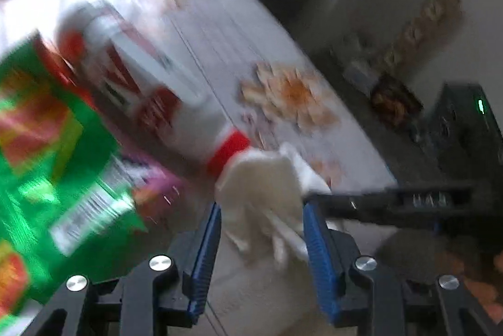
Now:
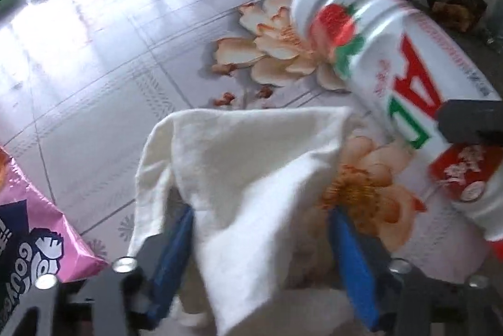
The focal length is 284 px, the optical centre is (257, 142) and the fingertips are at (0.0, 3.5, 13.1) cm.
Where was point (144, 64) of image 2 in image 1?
[195, 75]
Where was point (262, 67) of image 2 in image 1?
[268, 107]
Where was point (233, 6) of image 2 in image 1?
[252, 59]
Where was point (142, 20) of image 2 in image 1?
[190, 42]
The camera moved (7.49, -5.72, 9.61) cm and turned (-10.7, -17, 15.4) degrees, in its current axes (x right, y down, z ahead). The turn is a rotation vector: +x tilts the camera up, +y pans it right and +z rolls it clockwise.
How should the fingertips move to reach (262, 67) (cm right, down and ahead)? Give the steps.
Same point in image 1: (268, 107)
Lens distortion: small
With the camera's turn undone = (268, 107) rotated by (10.7, 17, -15.4) degrees = (339, 34)
Shift in x = 339 - 262 = 77 px
Pixels from centre = 339 - 257 = 82 px
Depth = (focal length · move right - pixels from centre · move ahead) / shift = (284 · 7.49 - 82 · 9.61) / 77 = (2127.16 - 788.02) / 77 = 1339.14 / 77 = 17.4 cm
Right of the camera = (x - centre x) · depth / focal length = (262 - 257) · 17.4 / 284 = 0.3 cm
Down from the camera = (y - centre y) · depth / focal length = (67 - 142) · 17.4 / 284 = -4.6 cm
Offset = (right, down, depth) - fingertips = (0.3, -4.6, 17.4) - (0.0, 3.5, 13.1) = (0.3, -8.1, 4.3) cm
Between the fingers? no
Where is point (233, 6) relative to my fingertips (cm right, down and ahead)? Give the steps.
Same point in image 1: (252, 59)
Lens distortion: significant, but it mostly cancels in the depth
With the camera's turn undone = (252, 59) rotated by (10.7, 17, -15.4) degrees = (308, -13)
Shift in x = 308 - 233 = 75 px
Pixels from centre = 308 - 257 = 51 px
Depth = (focal length · move right - pixels from centre · move ahead) / shift = (284 · 7.49 - 51 · 9.61) / 75 = (2127.16 - 490.11) / 75 = 1637.05 / 75 = 21.8 cm
Right of the camera ≈ -2.0 cm
Down from the camera ≈ -11.4 cm
Offset = (right, down, depth) - fingertips = (-2.0, -11.4, 21.8) - (0.0, 3.5, 13.1) = (-2.0, -14.9, 8.7) cm
Between the fingers? no
